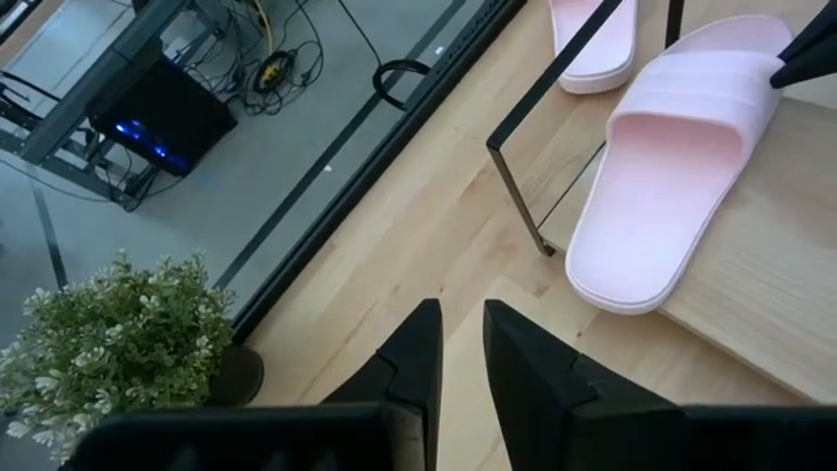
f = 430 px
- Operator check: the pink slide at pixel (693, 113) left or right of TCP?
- Right
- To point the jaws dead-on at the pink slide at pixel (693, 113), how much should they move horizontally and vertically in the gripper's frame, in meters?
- Right by 0.174 m, up by 0.039 m
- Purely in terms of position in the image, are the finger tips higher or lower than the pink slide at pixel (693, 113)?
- Lower
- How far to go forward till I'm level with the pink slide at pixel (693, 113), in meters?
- About 0.201 m
